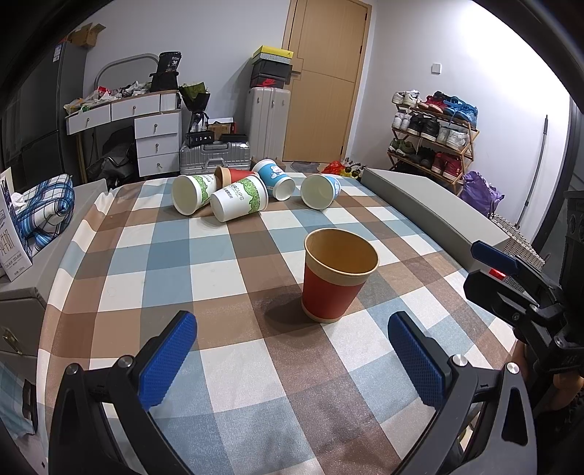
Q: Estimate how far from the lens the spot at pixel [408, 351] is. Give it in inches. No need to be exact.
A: 3 inches
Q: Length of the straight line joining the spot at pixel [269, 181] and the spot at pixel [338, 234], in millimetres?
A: 258 millimetres
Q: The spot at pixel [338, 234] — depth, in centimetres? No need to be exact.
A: 23 centimetres
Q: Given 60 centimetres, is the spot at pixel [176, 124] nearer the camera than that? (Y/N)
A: N
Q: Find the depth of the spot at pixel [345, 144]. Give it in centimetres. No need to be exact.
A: 233 centimetres
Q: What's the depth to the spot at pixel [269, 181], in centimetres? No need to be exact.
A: 44 centimetres
